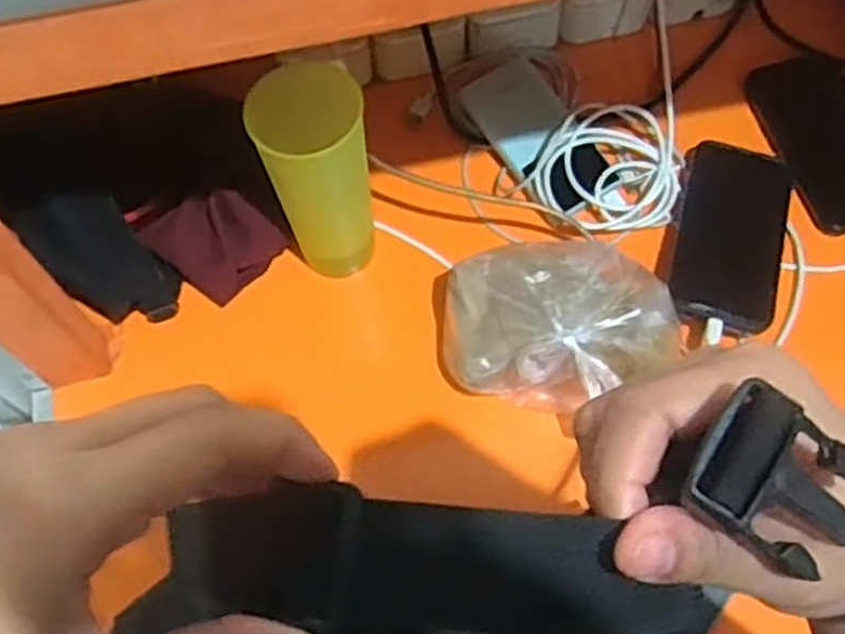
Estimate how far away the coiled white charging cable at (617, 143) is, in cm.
66.2
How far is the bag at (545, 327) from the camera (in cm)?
58.9
